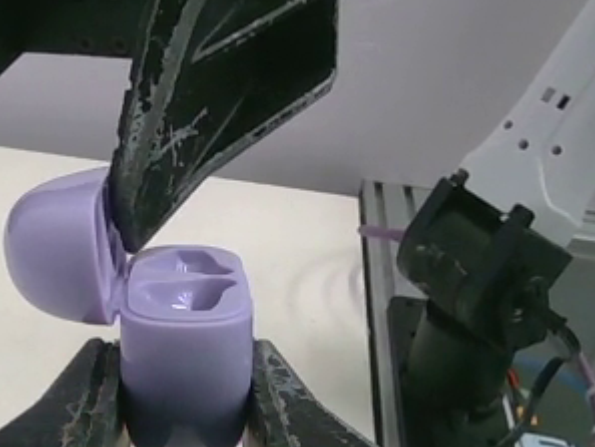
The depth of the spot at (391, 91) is 774 mm.
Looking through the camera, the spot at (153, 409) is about 114 mm away.
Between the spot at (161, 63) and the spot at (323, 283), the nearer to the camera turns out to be the spot at (161, 63).
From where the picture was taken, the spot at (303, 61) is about 187 mm away.
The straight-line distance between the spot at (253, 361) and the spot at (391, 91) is 669 mm.
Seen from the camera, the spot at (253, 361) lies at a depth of 128 mm.
